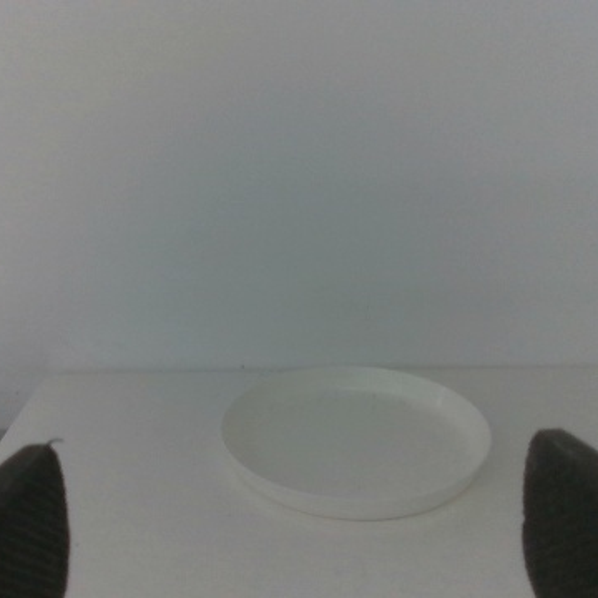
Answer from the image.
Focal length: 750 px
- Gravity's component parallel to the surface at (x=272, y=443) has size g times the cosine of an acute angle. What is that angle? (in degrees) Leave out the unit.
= 90
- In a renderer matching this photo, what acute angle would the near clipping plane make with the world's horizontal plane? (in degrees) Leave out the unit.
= 70
